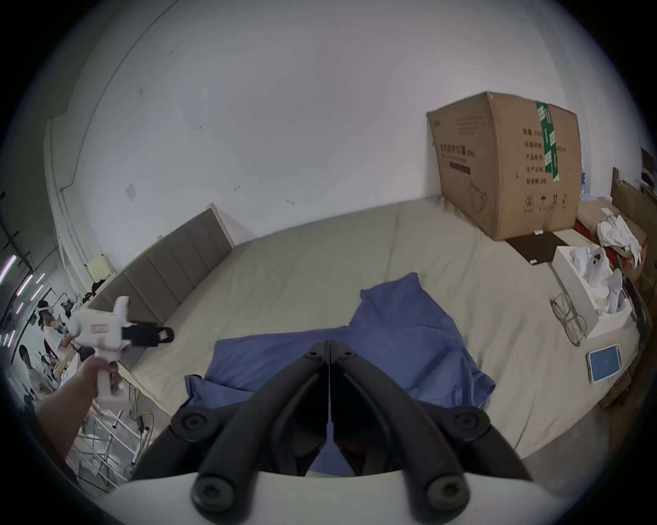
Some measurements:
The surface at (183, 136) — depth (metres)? about 0.968 metres
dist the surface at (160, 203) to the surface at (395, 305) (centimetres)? about 201.9 centimetres
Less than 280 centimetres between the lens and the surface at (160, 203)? yes
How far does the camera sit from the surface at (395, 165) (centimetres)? about 97.0 centimetres
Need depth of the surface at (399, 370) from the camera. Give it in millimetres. about 316 millimetres
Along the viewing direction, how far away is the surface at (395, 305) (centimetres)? about 45.0 centimetres
